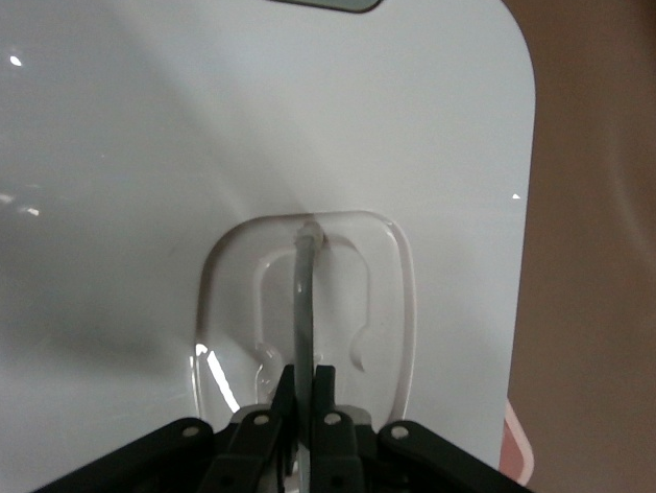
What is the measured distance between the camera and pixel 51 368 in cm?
16.9

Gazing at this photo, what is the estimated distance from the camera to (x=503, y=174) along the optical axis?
0.231 m

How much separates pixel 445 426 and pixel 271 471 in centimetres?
18.2

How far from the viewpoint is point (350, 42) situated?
0.192m

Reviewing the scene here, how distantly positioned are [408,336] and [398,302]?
0.021 metres

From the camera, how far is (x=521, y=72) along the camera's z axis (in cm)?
22.7

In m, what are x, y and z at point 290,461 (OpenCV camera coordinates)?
(-0.012, 0.069, 0.129)

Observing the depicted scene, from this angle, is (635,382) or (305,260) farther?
(635,382)

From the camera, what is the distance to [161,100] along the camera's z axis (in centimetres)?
16.7

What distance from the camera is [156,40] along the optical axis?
0.528 ft

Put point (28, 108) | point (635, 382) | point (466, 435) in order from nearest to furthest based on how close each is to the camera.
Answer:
point (28, 108)
point (466, 435)
point (635, 382)

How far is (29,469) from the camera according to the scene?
0.165 meters

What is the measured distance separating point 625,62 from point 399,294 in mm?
459

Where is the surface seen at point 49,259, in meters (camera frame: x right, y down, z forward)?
(-0.113, 0.005, 0.164)

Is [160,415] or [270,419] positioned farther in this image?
[160,415]

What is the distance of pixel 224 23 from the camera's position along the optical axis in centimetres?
17.0

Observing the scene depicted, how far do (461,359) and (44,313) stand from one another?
218 millimetres

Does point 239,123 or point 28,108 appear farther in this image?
point 239,123

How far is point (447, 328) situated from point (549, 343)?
0.423 meters

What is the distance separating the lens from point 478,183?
227 millimetres

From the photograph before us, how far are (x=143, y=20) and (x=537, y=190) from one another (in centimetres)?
48.5

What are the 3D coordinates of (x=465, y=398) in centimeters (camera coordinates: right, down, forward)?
(8.7, 9.6, 25.3)

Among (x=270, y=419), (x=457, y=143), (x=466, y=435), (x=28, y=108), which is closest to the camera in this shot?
(x=270, y=419)
